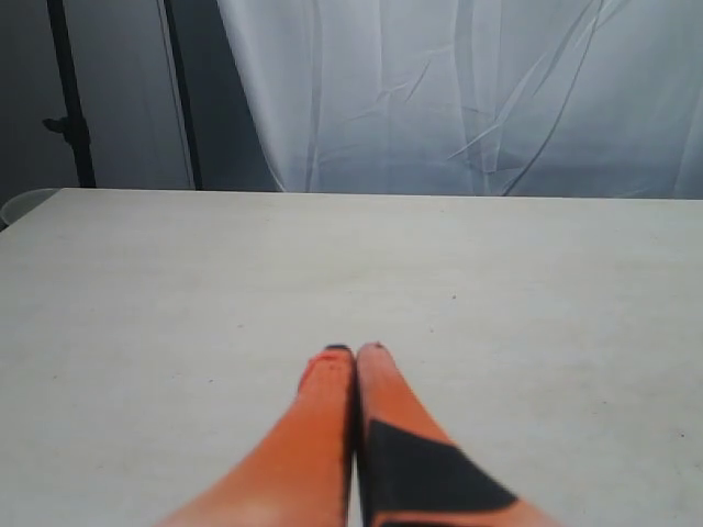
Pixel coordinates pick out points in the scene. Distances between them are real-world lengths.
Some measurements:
The distance of the spot at pixel (389, 93) from the spot at pixel (36, 430) is about 0.566 m.
Of the spot at pixel (389, 93) and the spot at pixel (35, 88), the shallower in depth is the spot at pixel (389, 93).
A straight line from the spot at pixel (35, 88) to the dark stand pole at (69, 99) would be 0.317 m long.
Taking the spot at pixel (501, 405) as the reference, the dark stand pole at (69, 99) is farther away by 0.355 m.
